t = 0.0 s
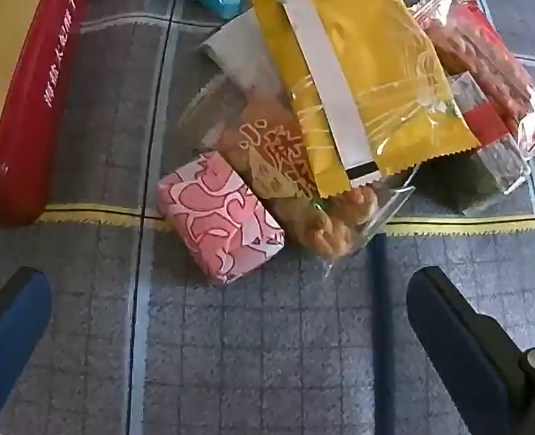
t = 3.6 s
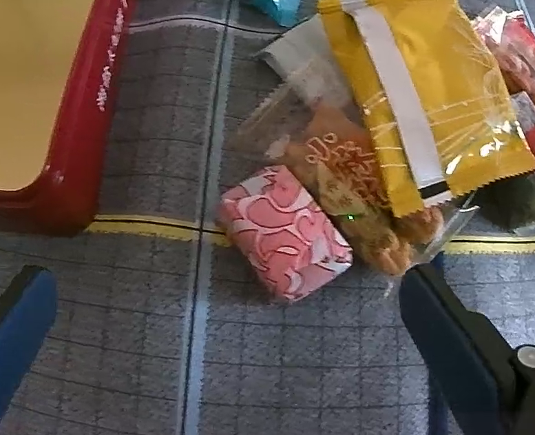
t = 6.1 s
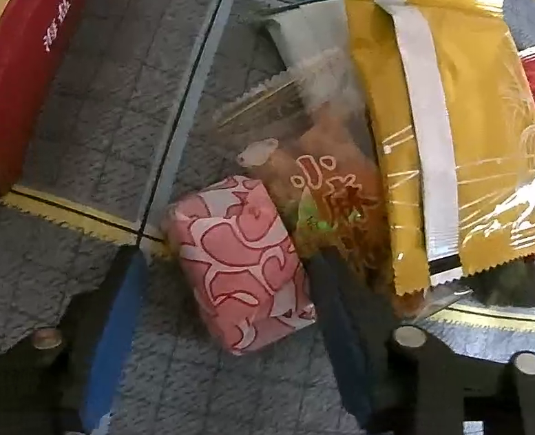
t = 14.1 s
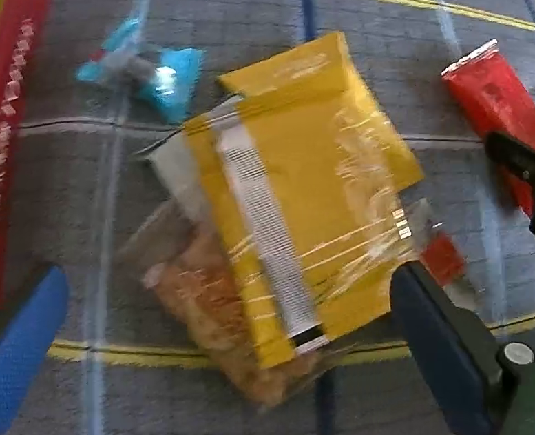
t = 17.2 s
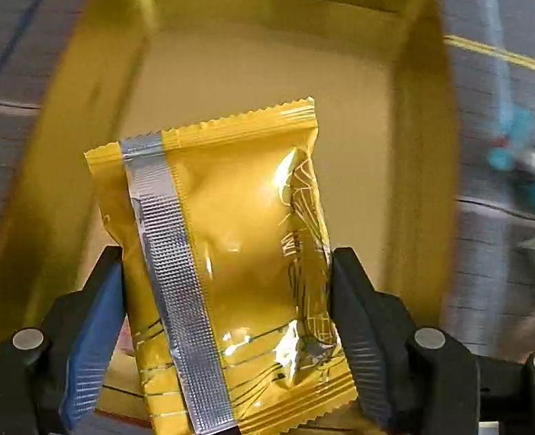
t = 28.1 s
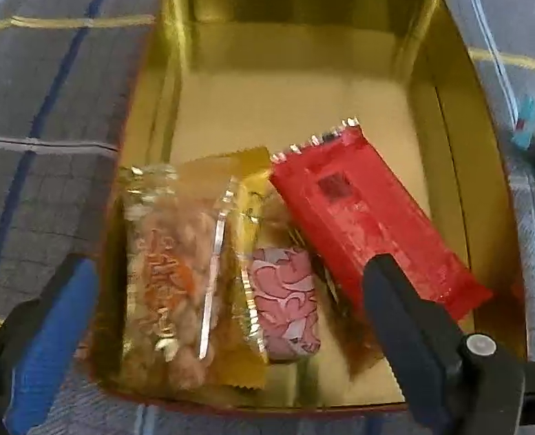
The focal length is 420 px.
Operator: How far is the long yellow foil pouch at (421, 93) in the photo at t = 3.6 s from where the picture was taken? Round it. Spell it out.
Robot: Fifteen centimetres.
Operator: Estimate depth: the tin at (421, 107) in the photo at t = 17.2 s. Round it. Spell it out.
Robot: Twenty-one centimetres.
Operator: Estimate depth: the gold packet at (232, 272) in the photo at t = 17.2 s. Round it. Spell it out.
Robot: Eleven centimetres.
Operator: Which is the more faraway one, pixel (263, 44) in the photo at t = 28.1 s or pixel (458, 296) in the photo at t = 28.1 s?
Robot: Pixel (263, 44) in the photo at t = 28.1 s.
